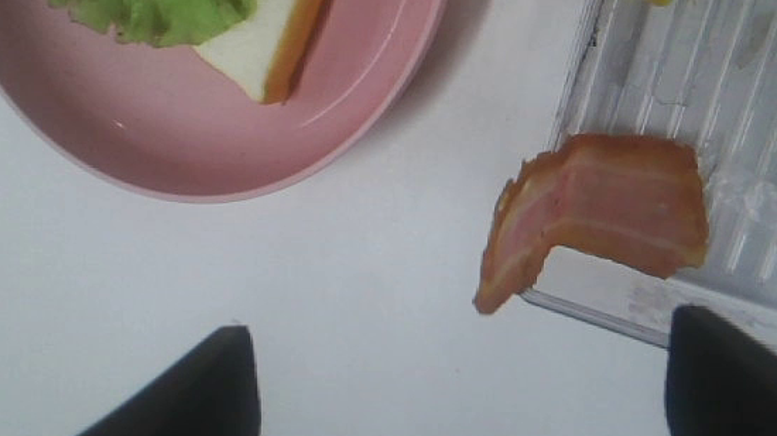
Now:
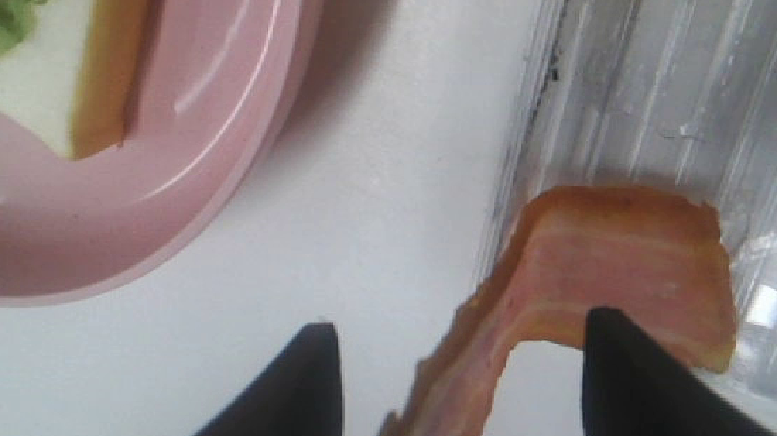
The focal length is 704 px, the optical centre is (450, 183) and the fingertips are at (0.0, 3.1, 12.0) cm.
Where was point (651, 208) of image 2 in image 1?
[651, 149]
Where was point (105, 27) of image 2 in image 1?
[299, 14]
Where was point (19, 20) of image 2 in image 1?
[246, 5]
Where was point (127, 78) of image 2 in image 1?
[299, 55]
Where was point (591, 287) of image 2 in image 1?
[608, 208]
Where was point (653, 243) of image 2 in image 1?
[651, 175]
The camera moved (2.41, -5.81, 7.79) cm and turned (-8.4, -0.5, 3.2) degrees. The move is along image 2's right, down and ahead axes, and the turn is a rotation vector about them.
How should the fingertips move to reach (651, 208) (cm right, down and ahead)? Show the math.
Same point in image 1: (651, 149)
Lens distortion: small
Without the rotation = (651, 149) rotated by (8.4, 0.5, -3.2) degrees = (656, 32)
Disparity in y = 32 - 208 = -176 px
Pixels from centre = 32 - 183 = -151 px
Depth = (focal length * move down - pixels from centre * move ahead) / disparity = (704 * (-5.81) - (-151) * 7.79) / (-176) = (-4090.24 - (-1176.29)) / (-176) = -2913.95 / (-176) = 16.6 cm
Right of the camera = (x - centre x) * depth / focal length = (651 - 450) * 16.6 / 704 = 4.7 cm
Down from the camera = (y - centre y) * depth / focal length = (208 - 183) * 16.6 / 704 = 0.6 cm
From the fingertips = (right, down, depth) - fingertips = (4.7, 0.6, 16.6) - (0.0, 3.1, 12.0) = (4.7, -2.5, 4.6) cm
Would closing now pinch that exact spot? no
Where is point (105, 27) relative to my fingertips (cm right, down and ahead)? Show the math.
Same point in image 1: (299, 14)
Lens distortion: small
Without the rotation = (299, 14) rotated by (8.4, 0.5, -3.2) degrees = (286, -90)
Disparity in x = 286 - 105 = 181 px
Pixels from centre = 286 - 450 = -164 px
Depth = (focal length * move right - pixels from centre * move ahead) / disparity = (704 * 2.41 - (-164) * 7.79) / 181 = (1696.64 - (-1277.56)) / 181 = 2974.2 / 181 = 16.4 cm
Right of the camera = (x - centre x) * depth / focal length = (105 - 450) * 16.4 / 704 = -8.0 cm
Down from the camera = (y - centre y) * depth / focal length = (27 - 183) * 16.4 / 704 = -3.6 cm
From the fingertips = (right, down, depth) - fingertips = (-8.0, -3.6, 16.4) - (0.0, 3.1, 12.0) = (-8.0, -6.7, 4.4) cm
Would closing now pinch that exact spot? no
